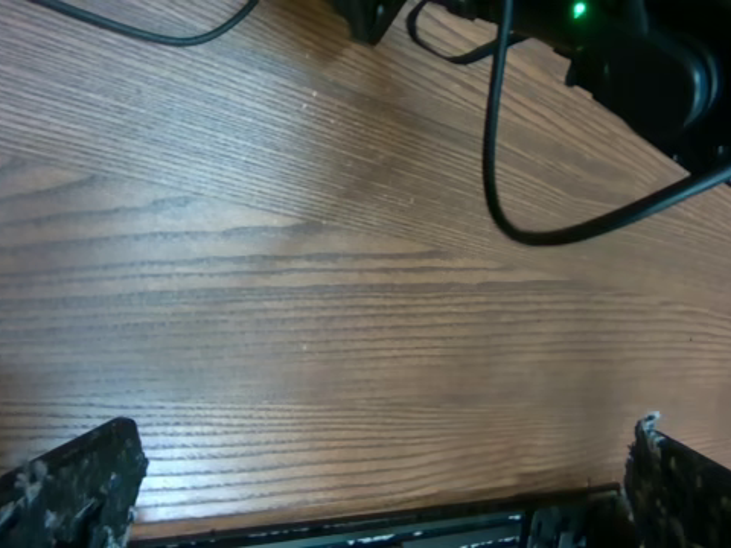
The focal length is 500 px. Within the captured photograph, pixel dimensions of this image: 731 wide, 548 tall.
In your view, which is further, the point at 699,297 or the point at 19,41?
the point at 699,297

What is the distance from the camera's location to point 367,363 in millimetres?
355

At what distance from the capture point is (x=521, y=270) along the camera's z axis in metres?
0.411

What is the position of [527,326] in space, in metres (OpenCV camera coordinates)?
(0.141, 0.046, 0.423)

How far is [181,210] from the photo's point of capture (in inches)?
11.30

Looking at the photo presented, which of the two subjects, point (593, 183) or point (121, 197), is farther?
point (593, 183)

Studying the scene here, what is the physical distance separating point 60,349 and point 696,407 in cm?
64.7

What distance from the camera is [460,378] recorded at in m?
0.396

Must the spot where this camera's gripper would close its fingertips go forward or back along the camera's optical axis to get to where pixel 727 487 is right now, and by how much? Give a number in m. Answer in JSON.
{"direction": "back", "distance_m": 0.028}

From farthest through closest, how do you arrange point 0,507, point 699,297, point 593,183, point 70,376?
point 699,297 > point 593,183 > point 70,376 > point 0,507

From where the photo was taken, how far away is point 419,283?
366 millimetres

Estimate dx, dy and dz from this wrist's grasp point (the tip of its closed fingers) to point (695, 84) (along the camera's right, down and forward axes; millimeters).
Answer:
(102, -95, 58)

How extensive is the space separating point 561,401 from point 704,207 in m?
0.280

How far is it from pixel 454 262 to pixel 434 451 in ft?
0.499

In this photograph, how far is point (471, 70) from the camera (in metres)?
0.363

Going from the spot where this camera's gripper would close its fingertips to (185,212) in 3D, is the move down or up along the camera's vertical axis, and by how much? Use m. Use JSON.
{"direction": "up", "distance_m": 0.069}

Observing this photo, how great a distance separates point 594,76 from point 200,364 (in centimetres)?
25.7

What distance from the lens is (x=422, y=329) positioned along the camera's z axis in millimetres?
373

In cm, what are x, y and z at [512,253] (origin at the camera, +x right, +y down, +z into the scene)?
(12.2, -1.7, 40.4)

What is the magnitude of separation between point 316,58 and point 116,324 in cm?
19.7

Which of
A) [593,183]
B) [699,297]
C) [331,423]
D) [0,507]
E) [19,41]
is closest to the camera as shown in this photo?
[0,507]

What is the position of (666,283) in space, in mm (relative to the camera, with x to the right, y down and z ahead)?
(322, 11, 509)

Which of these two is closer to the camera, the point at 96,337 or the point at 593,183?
the point at 96,337

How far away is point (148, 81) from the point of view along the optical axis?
27.1 centimetres

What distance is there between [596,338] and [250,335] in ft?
1.094

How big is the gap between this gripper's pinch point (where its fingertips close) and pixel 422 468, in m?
0.321

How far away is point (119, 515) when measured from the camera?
0.091 metres
